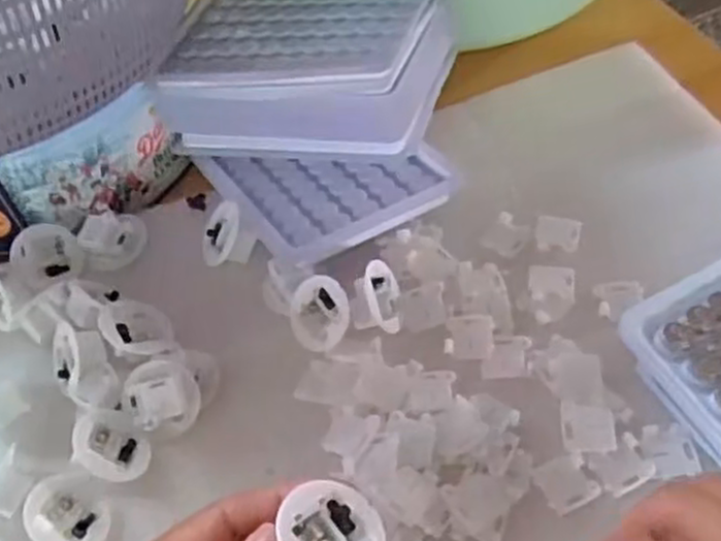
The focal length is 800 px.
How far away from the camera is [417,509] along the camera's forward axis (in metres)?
0.302

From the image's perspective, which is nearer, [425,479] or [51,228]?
[425,479]

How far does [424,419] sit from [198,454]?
0.312 feet

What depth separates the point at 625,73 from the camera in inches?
17.09

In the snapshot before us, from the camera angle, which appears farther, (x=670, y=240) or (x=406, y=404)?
(x=670, y=240)

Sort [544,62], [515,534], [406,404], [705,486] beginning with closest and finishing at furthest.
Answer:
[705,486]
[515,534]
[406,404]
[544,62]

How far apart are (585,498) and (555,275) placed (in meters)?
0.103

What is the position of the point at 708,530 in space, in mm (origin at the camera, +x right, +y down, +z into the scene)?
(101, 75, 232)

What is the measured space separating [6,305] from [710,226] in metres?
0.329

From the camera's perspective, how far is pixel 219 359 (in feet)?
1.177

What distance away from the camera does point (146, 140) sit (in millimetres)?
409

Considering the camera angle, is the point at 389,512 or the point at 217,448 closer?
the point at 389,512

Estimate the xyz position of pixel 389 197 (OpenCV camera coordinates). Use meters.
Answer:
(0.014, -0.034, 0.375)

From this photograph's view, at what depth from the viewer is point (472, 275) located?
1.206 ft

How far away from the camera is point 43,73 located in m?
0.307

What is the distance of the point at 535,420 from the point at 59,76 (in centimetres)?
23.4

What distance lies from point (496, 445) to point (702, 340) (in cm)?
9.0

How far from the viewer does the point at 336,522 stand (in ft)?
0.791

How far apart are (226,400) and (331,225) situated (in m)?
0.091

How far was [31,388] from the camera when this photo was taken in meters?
0.352

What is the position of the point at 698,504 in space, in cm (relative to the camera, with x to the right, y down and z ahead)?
(10.3, 7.1, 24.5)

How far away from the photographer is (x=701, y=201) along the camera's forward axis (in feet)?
1.255

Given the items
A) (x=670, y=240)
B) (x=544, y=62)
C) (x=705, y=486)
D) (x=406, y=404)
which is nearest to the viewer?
(x=705, y=486)
